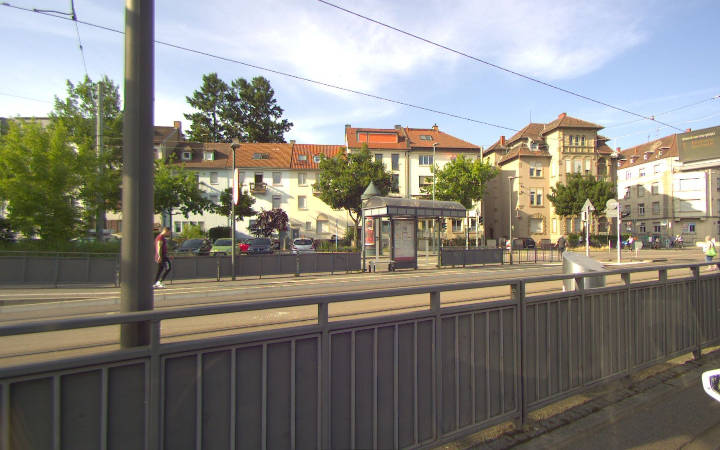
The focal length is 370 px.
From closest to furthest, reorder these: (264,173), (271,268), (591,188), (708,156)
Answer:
(708,156) → (271,268) → (591,188) → (264,173)

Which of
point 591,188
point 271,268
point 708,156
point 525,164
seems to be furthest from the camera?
point 525,164

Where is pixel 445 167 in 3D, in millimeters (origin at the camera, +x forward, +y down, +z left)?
(41098, -6440, -9231)

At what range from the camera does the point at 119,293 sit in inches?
346

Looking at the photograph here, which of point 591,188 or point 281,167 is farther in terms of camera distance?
point 281,167

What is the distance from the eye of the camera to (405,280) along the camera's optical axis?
12.6 m

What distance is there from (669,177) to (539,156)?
27791 millimetres

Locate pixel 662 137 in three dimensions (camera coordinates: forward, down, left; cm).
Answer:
(6705, -1567, -5439)

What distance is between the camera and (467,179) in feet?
129

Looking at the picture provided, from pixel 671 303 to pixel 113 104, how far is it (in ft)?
15.4

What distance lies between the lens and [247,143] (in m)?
51.1

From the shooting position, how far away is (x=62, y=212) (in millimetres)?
19187

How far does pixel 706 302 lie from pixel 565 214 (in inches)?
2045

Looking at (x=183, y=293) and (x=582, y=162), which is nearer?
(x=183, y=293)

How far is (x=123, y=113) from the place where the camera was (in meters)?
1.33

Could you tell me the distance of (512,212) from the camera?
172 feet

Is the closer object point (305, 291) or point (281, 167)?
point (305, 291)

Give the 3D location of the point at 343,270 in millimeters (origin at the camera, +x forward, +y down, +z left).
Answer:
(15000, 1653, 797)

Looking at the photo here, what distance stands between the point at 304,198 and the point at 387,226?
1320 inches

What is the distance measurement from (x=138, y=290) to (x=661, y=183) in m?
77.9

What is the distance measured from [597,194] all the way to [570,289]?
44.0m

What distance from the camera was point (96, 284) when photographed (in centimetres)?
1076

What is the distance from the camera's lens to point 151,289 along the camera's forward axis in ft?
30.7
